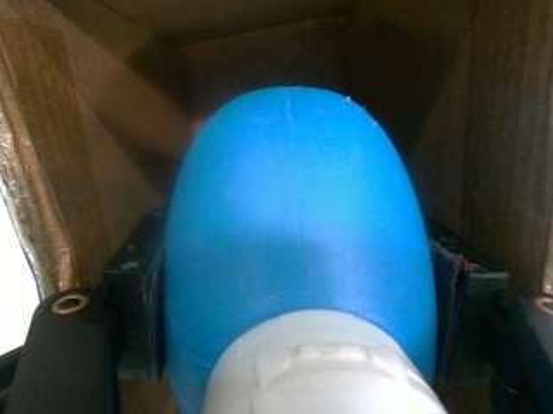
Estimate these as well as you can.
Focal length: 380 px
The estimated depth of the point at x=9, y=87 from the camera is 6.7 cm.
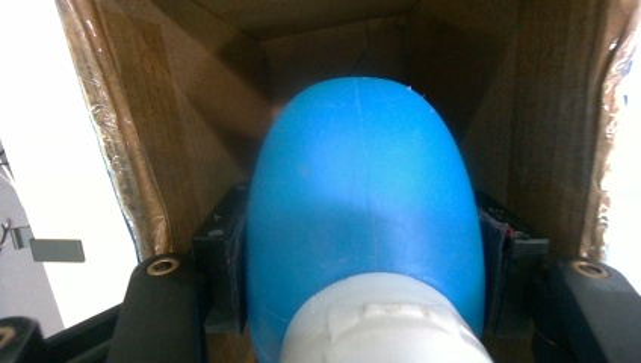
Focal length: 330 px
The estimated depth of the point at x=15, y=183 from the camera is 27.6 cm.
